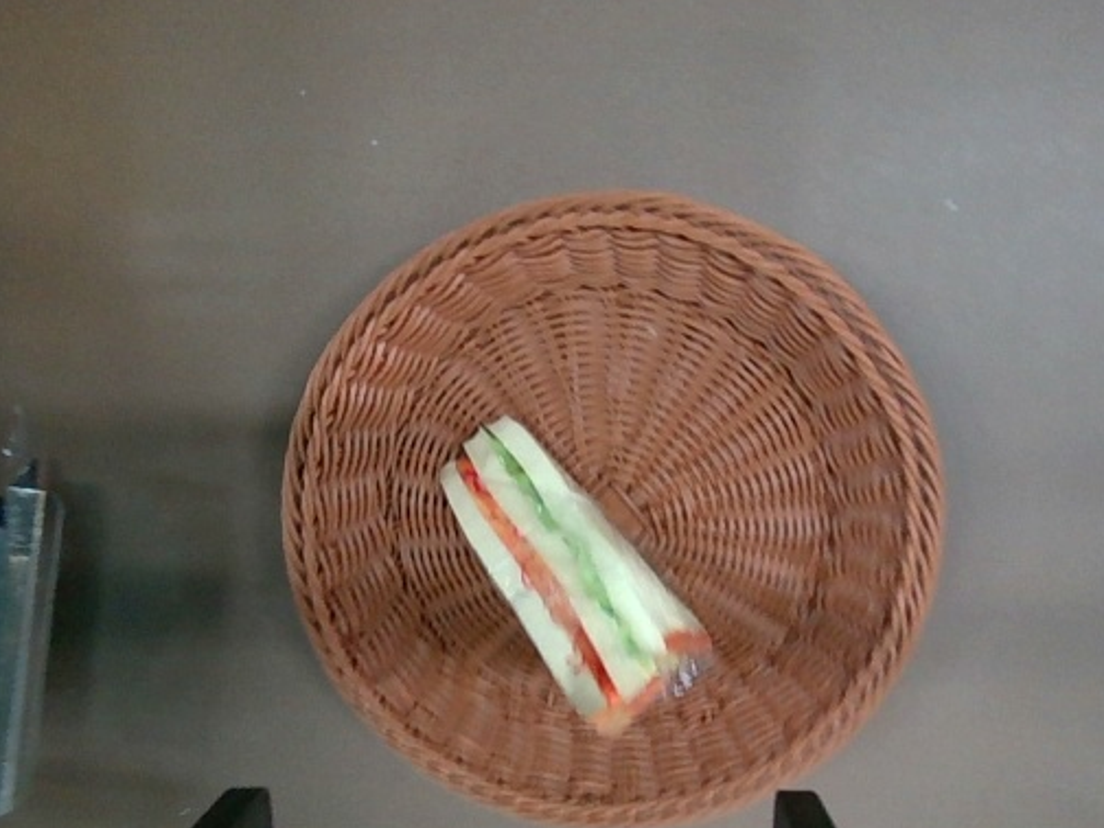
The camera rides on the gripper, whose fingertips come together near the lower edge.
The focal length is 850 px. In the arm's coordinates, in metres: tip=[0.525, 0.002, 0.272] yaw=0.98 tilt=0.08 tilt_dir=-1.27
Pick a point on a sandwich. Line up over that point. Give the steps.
Sandwich: at (572, 572)
Spot straight below the gripper: (582, 556)
Error right in the picture: about -0.003 m
Error up in the picture: about -0.006 m
Picture right, in the arm's axes = (cos(yaw), sin(yaw)) = (cos(0.98), sin(0.98)) = (0.557, 0.830)
Picture up, in the arm's axes = (-sin(yaw), cos(yaw)) = (-0.830, 0.557)
Move = error right * picture right + error up * picture up = -0.003 * (0.557, 0.830) + (-0.006) * (-0.830, 0.557) = (0.003, -0.006) m
Target = tip + move = (0.525, 0.002) + (0.003, -0.006) = (0.528, -0.004) m
Distance to move = sqrt(0.003^2 + (-0.006)^2) = 0.007 m
Lined up before moving (within 0.02 m)? 0.007 < 0.02, so yes
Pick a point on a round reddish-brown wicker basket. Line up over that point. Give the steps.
Round reddish-brown wicker basket: at (807, 432)
Spot straight below the gripper: (582, 556)
Error right in the picture: about 0.104 m
Error up in the picture: about 0.041 m
Picture right, in the arm's axes = (cos(yaw), sin(yaw)) = (cos(0.98), sin(0.98)) = (0.557, 0.830)
Picture up, in the arm's axes = (-sin(yaw), cos(yaw)) = (-0.830, 0.557)
Move = error right * picture right + error up * picture up = 0.104 * (0.557, 0.830) + 0.041 * (-0.830, 0.557) = (0.024, 0.109) m
Target = tip + move = (0.525, 0.002) + (0.024, 0.109) = (0.549, 0.111) m
Distance to move = sqrt(0.024^2 + 0.109^2) = 0.112 m
Lined up before moving (within 0.02 m)? 0.112 >= 0.02, so no
